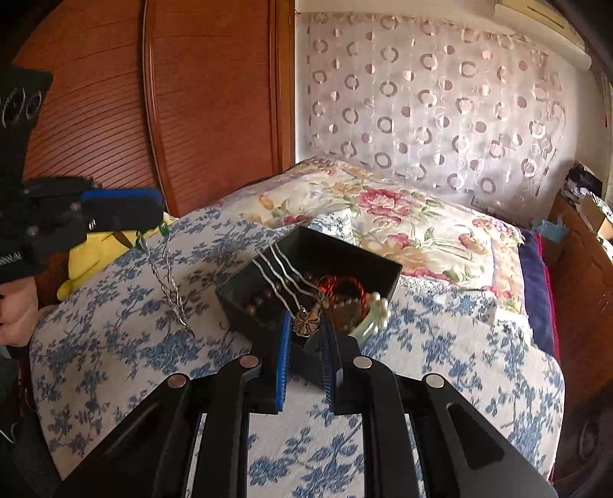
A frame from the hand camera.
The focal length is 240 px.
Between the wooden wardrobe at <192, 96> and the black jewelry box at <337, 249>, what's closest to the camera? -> black jewelry box
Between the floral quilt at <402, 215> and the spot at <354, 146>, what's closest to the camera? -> floral quilt at <402, 215>
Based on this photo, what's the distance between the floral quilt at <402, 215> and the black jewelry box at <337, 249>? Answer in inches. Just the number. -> 33
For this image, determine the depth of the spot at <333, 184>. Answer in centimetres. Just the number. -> 120
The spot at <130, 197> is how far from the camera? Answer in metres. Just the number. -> 0.09
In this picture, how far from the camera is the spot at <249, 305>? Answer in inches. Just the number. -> 9
